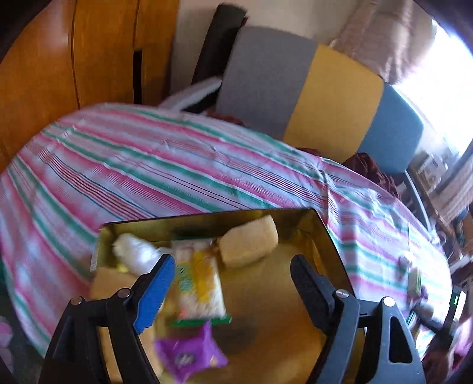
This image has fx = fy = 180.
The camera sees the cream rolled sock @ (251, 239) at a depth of 0.186 meters.
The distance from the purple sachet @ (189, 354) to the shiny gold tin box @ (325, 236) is 0.211 meters.
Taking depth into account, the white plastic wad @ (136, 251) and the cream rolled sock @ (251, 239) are 0.123 meters apart.
